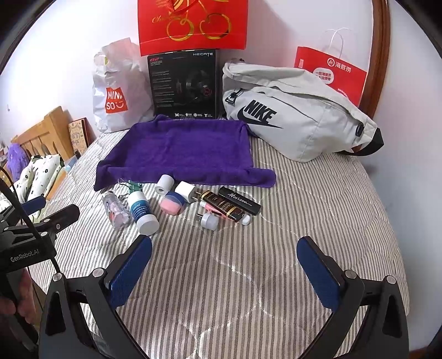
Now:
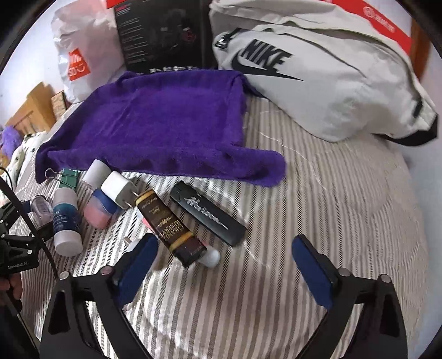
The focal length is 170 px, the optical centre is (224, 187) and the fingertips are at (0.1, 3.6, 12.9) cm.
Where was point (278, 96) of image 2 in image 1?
[269, 138]
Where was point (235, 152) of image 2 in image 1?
[252, 170]
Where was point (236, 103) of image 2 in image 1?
[246, 145]
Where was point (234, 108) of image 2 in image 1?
[245, 148]
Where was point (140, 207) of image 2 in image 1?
[204, 198]
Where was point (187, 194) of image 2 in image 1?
[228, 192]
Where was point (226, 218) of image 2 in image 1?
[250, 201]
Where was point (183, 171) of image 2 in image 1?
[223, 181]
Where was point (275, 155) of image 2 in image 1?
[271, 171]
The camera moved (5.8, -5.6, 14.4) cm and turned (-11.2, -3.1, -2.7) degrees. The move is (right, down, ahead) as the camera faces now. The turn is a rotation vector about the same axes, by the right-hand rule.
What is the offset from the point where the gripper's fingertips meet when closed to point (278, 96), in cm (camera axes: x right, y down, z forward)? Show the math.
Same point in image 1: (269, 138)
Lens distortion: too large to triangulate
Depth by eye ≈ 21.6 cm
Right of the camera ≈ 7.9 cm
Down from the camera ≈ -13.4 cm
From the fingertips = (right, down, depth) − fingertips = (7.9, -13.4, 21.6) − (0.1, 3.6, 12.9) = (7.8, -17.0, 8.7) cm
Would the fingertips close on that exact spot? no
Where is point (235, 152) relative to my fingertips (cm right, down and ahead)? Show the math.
Same point in image 1: (252, 170)
Lens distortion: too large to triangulate
Depth by eye ≈ 14.0 cm
Right of the camera = (x − centre x) × depth / focal length = (235 − 224) × 14.0 / 170 = 0.9 cm
Down from the camera = (y − centre y) × depth / focal length = (152 − 187) × 14.0 / 170 = -2.9 cm
From the fingertips = (right, down, depth) − fingertips = (0.9, -2.9, 14.0) − (0.1, 3.6, 12.9) = (0.8, -6.5, 1.1) cm
Would the fingertips close on that exact spot? no
